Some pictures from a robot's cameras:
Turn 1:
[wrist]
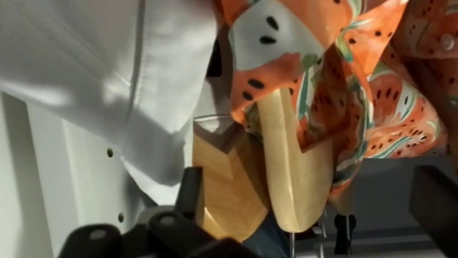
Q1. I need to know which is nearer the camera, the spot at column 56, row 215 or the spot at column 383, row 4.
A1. The spot at column 56, row 215 is closer.

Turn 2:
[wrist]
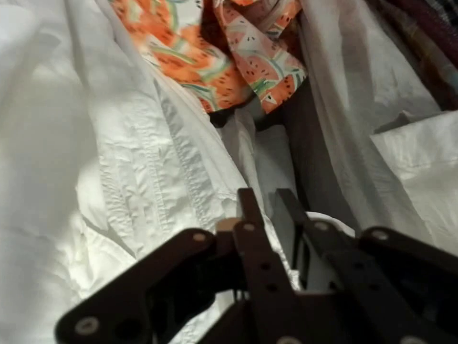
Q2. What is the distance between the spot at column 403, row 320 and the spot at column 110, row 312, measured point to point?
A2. About 6.7 centimetres.

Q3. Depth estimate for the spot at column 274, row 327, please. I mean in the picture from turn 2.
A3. 7.4 centimetres, roughly.

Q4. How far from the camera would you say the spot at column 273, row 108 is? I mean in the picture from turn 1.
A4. Maybe 21.3 centimetres.

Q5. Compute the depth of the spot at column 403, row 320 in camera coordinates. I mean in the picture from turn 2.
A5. Its depth is about 7.8 centimetres.

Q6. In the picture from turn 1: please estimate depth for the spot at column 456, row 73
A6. Somewhere near 42.6 centimetres.

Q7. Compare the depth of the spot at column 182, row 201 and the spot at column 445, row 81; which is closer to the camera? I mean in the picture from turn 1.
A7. The spot at column 182, row 201 is closest.

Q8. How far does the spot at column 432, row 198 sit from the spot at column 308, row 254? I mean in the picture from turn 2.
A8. Close to 15.4 centimetres.

